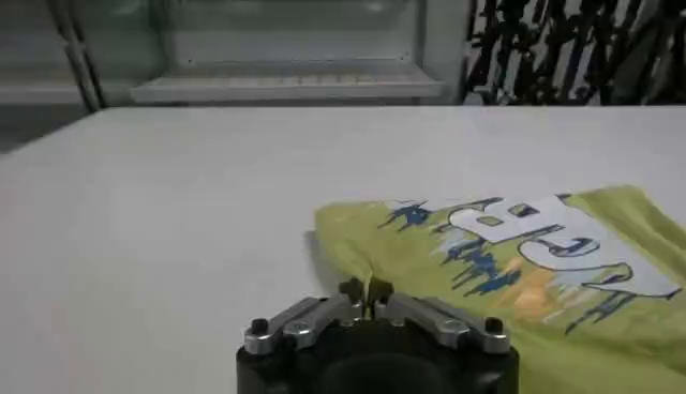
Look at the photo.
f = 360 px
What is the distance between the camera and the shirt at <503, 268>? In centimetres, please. Looks like 23.8 cm.
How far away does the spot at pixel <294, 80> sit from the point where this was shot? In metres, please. Depth: 1.080 m.
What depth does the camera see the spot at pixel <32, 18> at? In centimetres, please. That's 116.2 cm.
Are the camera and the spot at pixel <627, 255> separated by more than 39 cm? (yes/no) No
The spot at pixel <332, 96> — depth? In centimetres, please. Roughly 103.6 cm.
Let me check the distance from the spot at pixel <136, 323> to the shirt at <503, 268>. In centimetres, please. Somewhere around 23.3 cm.
